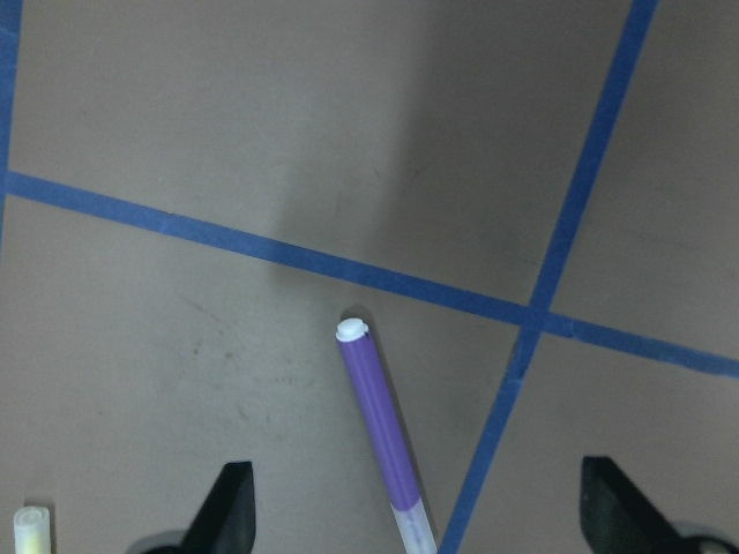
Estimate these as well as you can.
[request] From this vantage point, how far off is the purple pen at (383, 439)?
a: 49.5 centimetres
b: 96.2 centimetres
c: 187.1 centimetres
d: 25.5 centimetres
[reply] d
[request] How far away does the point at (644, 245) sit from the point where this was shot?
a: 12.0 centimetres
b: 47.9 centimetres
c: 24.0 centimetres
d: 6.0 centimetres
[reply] c
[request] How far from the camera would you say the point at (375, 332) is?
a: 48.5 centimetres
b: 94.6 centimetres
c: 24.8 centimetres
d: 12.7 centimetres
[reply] c
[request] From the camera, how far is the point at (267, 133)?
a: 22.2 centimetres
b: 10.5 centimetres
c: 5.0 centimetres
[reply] a
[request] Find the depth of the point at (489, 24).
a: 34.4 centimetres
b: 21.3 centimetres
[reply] b
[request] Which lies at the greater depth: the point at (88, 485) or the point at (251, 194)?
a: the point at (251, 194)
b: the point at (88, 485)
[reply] b
